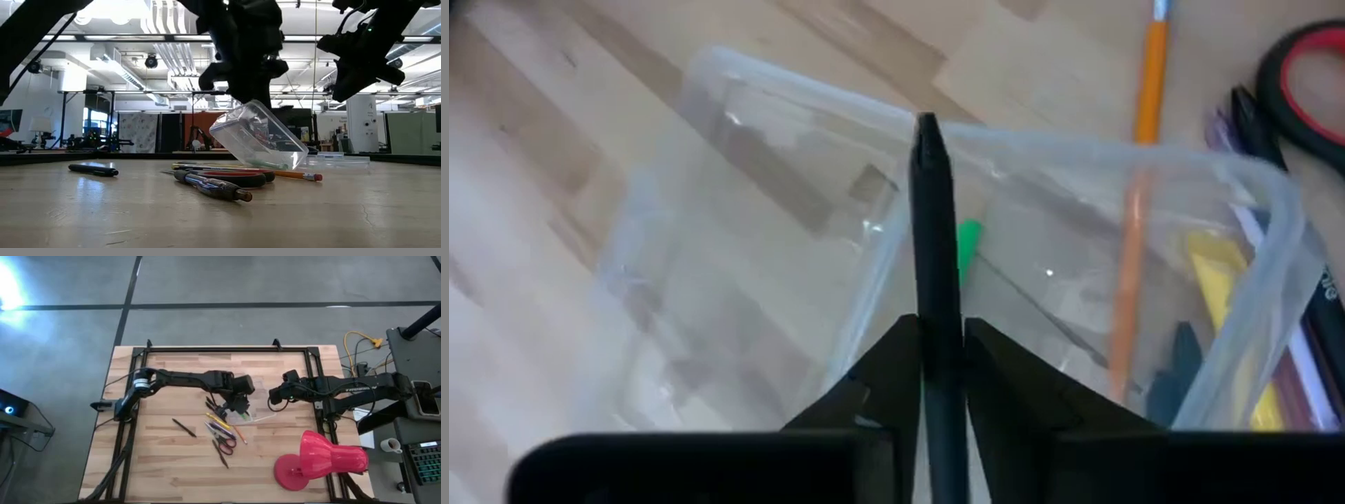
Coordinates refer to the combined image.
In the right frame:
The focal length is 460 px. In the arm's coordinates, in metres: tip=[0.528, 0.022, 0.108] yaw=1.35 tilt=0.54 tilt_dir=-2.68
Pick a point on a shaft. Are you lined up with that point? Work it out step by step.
Shaft: pixel (934, 305)
Going straight down, the gripper lands at: (942, 335)
Offset right in the picture ≈ 0.003 m
Offset up in the picture ≈ 0.009 m
Picture right, in the arm's axes = (cos(yaw), sin(yaw)) = (cos(1.35), sin(1.35)) = (0.219, 0.976)
Picture up, in the arm's axes = (-sin(yaw), cos(yaw)) = (-0.976, 0.219)
Move = offset right * picture right + offset up * picture up = 0.003 * (0.219, 0.976) + 0.009 * (-0.976, 0.219) = (-0.008, 0.005) m
New position = tip + move = (0.528, 0.022) + (-0.008, 0.005) = (0.520, 0.027) m
Length of the move = sqrt((-0.008)^2 + 0.005^2) = 0.009 m
Lined up (within 0.02 m)? 0.009 < 0.02, so yes
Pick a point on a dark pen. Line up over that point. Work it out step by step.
Dark pen: pixel (932, 226)
Going straight down, the gripper lands at: (942, 335)
Offset right in the picture ≈ 0.003 m
Offset up in the picture ≈ 0.025 m
Picture right, in the arm's axes = (cos(yaw), sin(yaw)) = (cos(1.35), sin(1.35)) = (0.219, 0.976)
Picture up, in the arm's axes = (-sin(yaw), cos(yaw)) = (-0.976, 0.219)
Move = offset right * picture right + offset up * picture up = 0.003 * (0.219, 0.976) + 0.025 * (-0.976, 0.219) = (-0.024, 0.008) m
New position = tip + move = (0.528, 0.022) + (-0.024, 0.008) = (0.504, 0.030) m
Length of the move = sqrt((-0.024)^2 + 0.008^2) = 0.025 m
Lined up before the move (within 0.02 m)? 0.025 >= 0.02, so no
